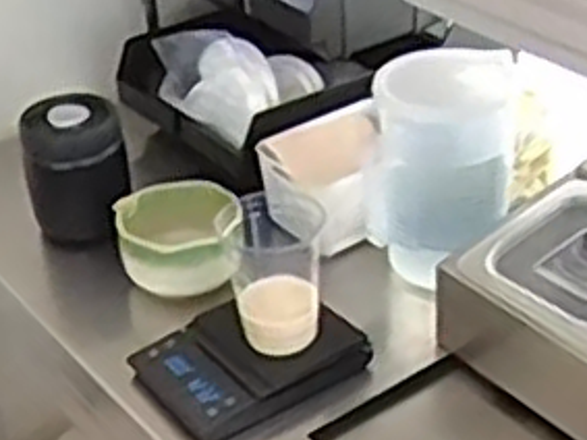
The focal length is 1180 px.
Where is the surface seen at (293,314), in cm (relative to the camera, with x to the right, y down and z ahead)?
(0.0, 8.1, 100.0)

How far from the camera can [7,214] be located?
48.30 inches

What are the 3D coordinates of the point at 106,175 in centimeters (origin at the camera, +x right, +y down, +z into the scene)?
(-18.5, -4.4, 118.6)

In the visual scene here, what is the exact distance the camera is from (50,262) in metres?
1.206

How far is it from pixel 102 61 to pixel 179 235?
38.0 cm

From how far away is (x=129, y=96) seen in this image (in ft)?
4.410

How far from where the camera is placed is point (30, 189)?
1.203m

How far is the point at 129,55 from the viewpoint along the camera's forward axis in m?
1.318

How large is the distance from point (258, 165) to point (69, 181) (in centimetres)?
18.8

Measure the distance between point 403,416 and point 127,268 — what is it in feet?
0.993

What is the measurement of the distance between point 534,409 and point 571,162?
0.349 m

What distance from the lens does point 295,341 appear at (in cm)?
100.1

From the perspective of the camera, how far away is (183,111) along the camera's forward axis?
1.232 m

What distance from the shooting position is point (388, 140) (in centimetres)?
103.8

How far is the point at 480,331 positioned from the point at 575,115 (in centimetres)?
29.6

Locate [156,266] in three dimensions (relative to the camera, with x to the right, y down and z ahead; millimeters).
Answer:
(-128, 44, 1109)

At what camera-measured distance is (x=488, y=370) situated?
0.999m
